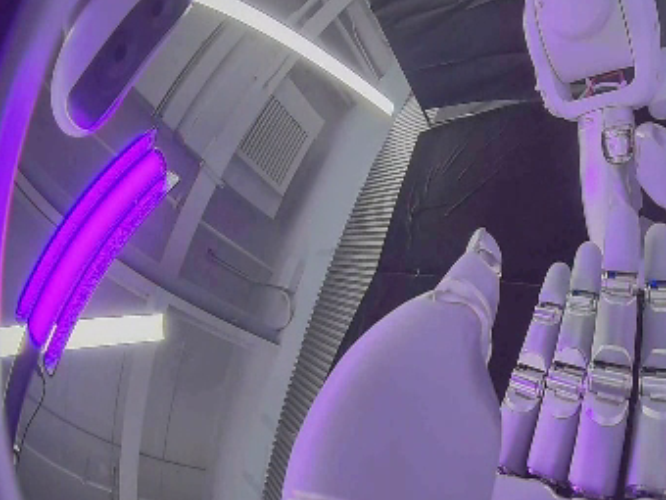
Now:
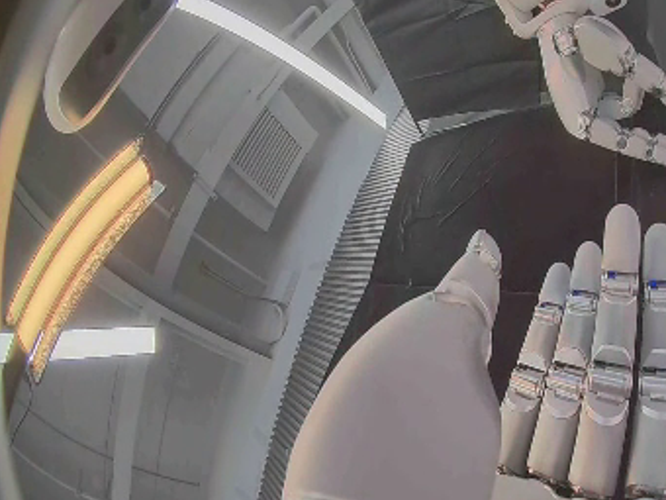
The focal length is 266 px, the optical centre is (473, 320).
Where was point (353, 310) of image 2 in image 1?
[361, 298]
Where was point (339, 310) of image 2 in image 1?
[347, 297]
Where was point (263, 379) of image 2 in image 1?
[270, 365]
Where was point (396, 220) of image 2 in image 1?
[404, 209]
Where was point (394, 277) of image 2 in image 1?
[402, 266]
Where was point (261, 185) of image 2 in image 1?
[267, 173]
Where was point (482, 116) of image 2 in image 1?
[490, 106]
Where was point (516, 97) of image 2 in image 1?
[523, 88]
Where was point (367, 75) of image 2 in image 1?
[373, 62]
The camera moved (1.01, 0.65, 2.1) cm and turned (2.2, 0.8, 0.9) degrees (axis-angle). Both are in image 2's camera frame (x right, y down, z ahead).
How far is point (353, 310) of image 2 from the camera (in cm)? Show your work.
Same point in image 1: (361, 298)
Lens distortion: too large to triangulate
Depth ≈ 126.6 cm
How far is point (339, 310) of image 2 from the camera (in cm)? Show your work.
Same point in image 1: (347, 297)
Lens distortion: too large to triangulate
Depth ≈ 132.1 cm
